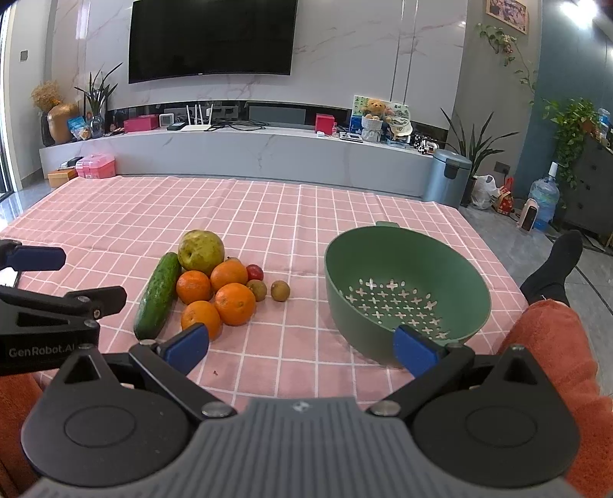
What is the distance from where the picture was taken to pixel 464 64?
1.496 metres

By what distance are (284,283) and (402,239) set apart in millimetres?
169

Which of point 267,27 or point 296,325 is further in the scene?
point 267,27

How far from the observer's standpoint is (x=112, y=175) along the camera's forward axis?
1798mm

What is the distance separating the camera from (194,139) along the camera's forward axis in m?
1.714

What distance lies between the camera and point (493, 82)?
1.527 metres

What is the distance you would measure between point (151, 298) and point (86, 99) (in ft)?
8.499

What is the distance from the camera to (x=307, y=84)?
1.707m

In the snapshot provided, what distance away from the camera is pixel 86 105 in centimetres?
167.7

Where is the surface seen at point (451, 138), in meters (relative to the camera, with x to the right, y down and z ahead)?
(1.141, -0.923, 1.844)

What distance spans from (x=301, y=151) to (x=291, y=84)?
1.708 ft

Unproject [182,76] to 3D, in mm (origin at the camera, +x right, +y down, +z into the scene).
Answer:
(-846, -1291, 1598)

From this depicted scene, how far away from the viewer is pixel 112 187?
0.627 m

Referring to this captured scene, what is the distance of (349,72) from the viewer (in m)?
1.641

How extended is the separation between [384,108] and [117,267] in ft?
6.279

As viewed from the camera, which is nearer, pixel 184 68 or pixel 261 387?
pixel 261 387

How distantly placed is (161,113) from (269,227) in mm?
1997

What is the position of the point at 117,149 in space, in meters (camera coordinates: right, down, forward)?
(-1.408, -0.831, 1.739)

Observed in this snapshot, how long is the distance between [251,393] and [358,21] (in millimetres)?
2104

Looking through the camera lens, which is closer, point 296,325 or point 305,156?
point 296,325

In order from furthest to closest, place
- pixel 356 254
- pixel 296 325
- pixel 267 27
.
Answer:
1. pixel 267 27
2. pixel 356 254
3. pixel 296 325

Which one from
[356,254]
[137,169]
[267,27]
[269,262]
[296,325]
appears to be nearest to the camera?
[296,325]

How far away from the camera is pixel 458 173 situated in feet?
4.638
